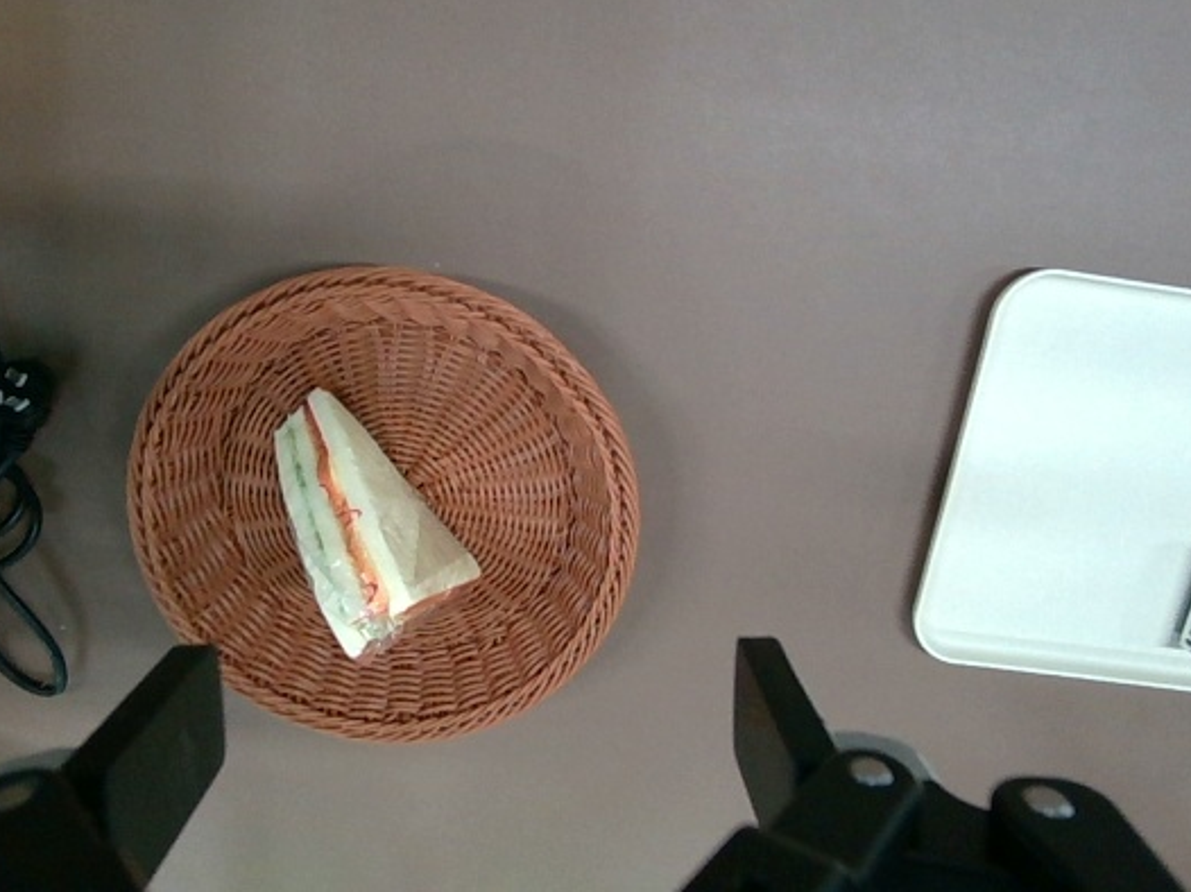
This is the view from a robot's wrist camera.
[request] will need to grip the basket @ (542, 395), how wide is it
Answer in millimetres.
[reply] About 292 millimetres.
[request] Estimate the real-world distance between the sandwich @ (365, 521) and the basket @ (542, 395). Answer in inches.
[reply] About 5.1 inches.
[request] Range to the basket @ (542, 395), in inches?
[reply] About 20.9 inches.
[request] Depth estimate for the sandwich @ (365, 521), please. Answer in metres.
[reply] About 0.463 metres.
